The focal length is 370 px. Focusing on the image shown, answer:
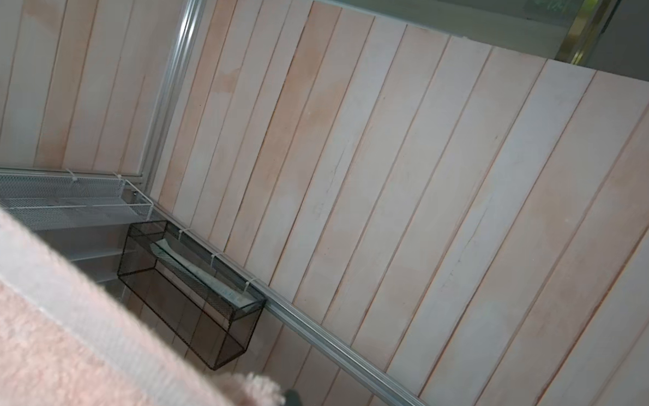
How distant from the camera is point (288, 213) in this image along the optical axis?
78.6 cm

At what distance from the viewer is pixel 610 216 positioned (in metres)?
0.584

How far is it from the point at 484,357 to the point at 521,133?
34.6 centimetres

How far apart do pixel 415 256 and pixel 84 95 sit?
73.4 centimetres

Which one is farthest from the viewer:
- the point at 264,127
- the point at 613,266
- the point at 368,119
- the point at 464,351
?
the point at 264,127

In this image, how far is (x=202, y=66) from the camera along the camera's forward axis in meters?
0.865

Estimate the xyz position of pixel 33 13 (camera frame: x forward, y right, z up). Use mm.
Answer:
(586, -519, 317)

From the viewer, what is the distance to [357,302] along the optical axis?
0.729m

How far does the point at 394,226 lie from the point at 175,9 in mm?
676

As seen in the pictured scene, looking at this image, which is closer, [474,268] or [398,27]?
[474,268]

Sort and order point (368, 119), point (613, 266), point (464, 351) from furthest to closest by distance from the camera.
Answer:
point (368, 119) → point (464, 351) → point (613, 266)

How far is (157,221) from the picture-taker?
83.0 cm

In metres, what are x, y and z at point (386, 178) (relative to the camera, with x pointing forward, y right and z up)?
(0.708, 0.110, 0.043)

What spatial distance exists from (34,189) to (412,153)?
73.9 centimetres

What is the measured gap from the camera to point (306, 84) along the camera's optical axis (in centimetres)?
76.6

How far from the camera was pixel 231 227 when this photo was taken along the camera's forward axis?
84.0cm

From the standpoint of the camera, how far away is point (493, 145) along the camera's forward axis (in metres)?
0.643

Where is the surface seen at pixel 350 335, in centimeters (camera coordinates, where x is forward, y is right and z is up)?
(73.4, 4.6, -24.5)

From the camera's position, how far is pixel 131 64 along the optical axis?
30.55 inches

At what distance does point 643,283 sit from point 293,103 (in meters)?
0.620

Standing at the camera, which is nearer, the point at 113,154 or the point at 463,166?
the point at 463,166

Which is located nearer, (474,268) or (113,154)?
(474,268)

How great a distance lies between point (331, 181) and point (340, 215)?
2.65 inches
